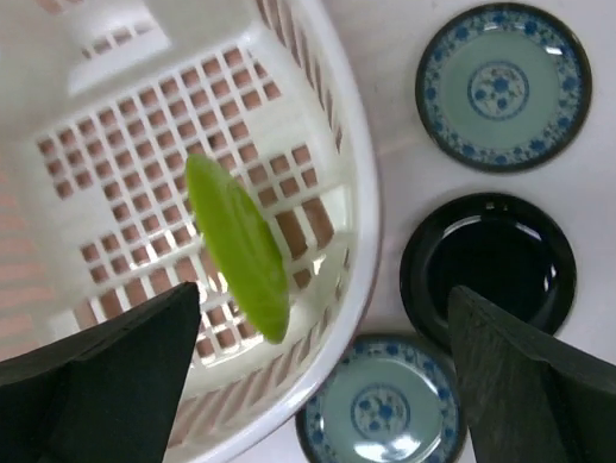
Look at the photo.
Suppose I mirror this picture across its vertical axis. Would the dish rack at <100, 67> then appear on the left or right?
Right
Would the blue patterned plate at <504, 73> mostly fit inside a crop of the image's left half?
No
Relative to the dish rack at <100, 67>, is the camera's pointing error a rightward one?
Yes
